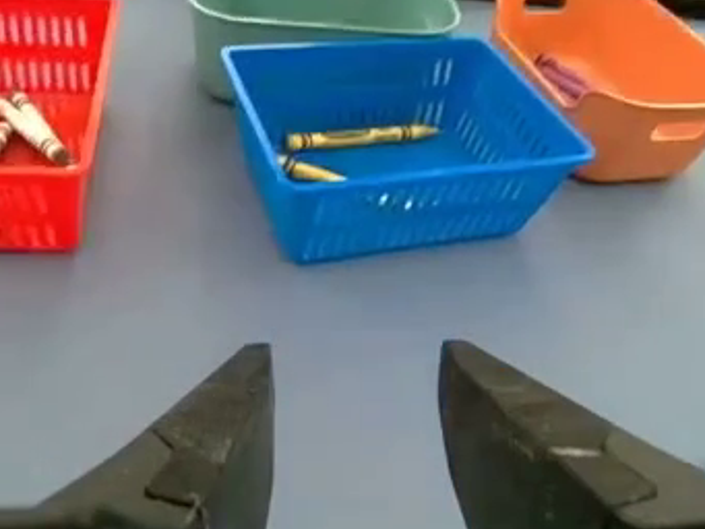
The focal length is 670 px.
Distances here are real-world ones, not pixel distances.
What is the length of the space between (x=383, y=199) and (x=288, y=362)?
0.078 m

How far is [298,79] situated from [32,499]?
0.234m

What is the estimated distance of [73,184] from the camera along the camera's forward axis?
0.251 metres

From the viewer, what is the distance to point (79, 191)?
25.7cm

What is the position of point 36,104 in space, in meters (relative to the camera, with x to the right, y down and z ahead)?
(-0.176, -0.089, 0.358)

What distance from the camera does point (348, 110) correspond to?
1.221 ft

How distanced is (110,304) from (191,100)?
16.3cm

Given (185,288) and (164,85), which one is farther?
(164,85)

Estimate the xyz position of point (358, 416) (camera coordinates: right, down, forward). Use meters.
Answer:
(0.002, 0.059, 0.261)

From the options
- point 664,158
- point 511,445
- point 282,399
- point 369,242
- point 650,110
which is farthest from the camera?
point 664,158

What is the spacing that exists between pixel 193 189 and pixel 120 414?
0.134 meters

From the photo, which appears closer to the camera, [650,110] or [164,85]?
[650,110]

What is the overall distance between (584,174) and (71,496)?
1.228ft

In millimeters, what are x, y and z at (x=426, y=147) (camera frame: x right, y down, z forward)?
(41, -67, 391)

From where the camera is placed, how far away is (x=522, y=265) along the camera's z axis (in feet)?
1.114

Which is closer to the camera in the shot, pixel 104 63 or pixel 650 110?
pixel 104 63

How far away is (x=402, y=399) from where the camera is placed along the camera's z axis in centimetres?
27.0

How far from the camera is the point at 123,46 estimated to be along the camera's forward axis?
0.423 m

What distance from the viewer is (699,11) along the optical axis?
1.954ft

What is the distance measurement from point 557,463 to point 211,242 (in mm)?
259

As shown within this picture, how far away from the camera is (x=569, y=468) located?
69mm

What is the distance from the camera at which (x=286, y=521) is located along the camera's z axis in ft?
0.740

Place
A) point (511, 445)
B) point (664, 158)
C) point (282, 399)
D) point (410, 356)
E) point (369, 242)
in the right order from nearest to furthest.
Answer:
point (511, 445) → point (282, 399) → point (410, 356) → point (369, 242) → point (664, 158)
